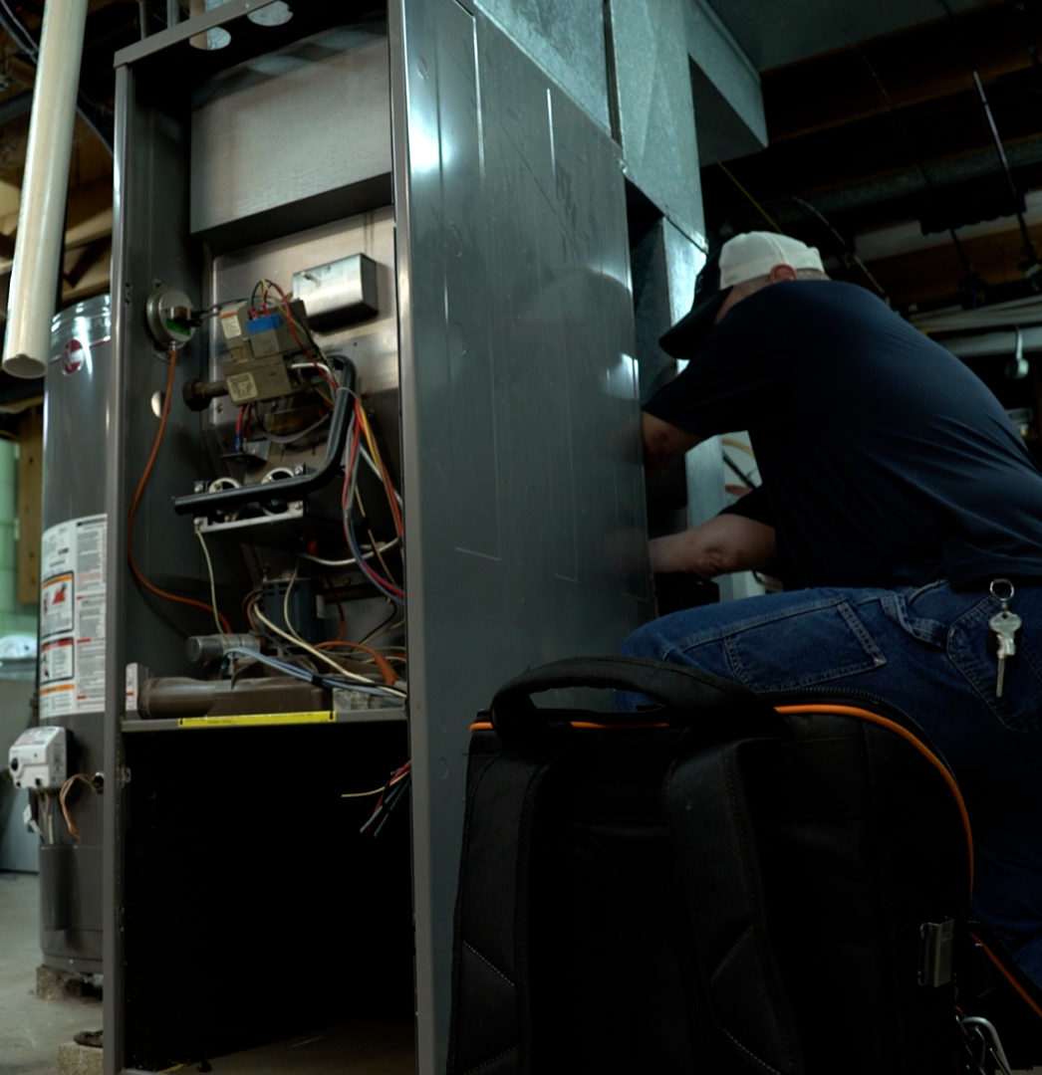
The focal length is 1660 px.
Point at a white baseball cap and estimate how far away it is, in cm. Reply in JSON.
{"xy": [734, 272], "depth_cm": 240.1}
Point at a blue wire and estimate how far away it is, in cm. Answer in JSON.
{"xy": [311, 674], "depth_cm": 186.1}
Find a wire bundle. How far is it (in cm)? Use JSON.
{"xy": [355, 498], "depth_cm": 205.4}
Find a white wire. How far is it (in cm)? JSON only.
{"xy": [320, 654], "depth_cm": 194.0}
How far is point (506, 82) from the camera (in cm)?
207.5
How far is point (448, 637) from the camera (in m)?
1.775
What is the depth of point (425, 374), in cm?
179.9
